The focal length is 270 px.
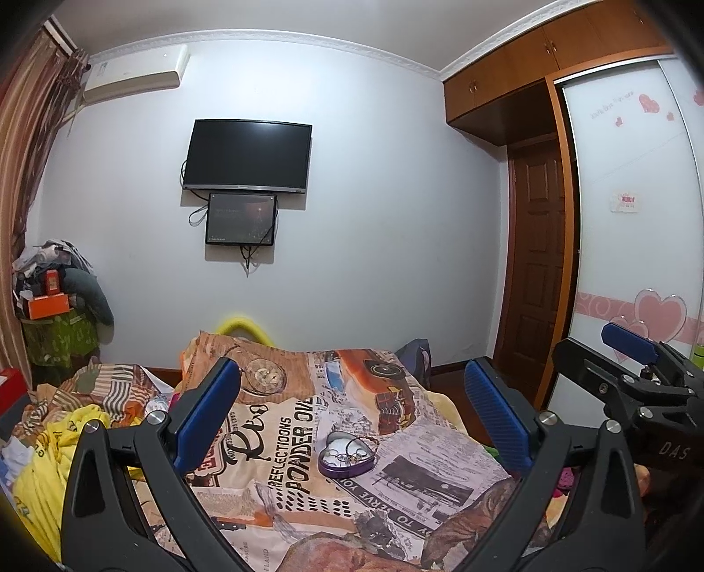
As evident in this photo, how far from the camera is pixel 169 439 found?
0.061m

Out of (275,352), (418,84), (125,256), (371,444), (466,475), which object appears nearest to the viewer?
(466,475)

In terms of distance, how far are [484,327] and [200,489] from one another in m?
2.393

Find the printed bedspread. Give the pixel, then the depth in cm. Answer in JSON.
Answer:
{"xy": [281, 444], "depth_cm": 44.7}

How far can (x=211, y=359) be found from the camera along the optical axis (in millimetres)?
725

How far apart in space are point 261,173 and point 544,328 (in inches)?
87.34

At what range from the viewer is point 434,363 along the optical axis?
2059 mm

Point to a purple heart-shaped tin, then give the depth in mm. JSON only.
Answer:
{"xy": [346, 457], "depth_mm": 419}

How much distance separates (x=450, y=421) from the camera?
0.662 metres

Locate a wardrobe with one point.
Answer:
[633, 220]

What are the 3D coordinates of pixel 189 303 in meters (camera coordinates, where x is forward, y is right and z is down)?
(1.391, -0.961, 0.119)

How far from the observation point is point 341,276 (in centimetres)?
169.0

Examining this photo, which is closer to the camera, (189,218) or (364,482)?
(364,482)

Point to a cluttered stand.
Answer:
(53, 317)

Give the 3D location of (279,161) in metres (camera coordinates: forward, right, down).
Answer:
(1.398, -0.420, -0.700)

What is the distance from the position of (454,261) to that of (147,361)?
7.571 feet

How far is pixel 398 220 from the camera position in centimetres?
176.9

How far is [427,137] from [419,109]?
9.43 inches

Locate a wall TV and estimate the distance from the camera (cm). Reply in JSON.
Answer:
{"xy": [248, 156], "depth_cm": 133.3}

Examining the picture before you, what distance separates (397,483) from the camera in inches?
14.44

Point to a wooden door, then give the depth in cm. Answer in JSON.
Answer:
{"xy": [534, 273], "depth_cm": 178.7}

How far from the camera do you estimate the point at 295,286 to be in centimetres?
160.2

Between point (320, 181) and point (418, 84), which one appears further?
point (418, 84)
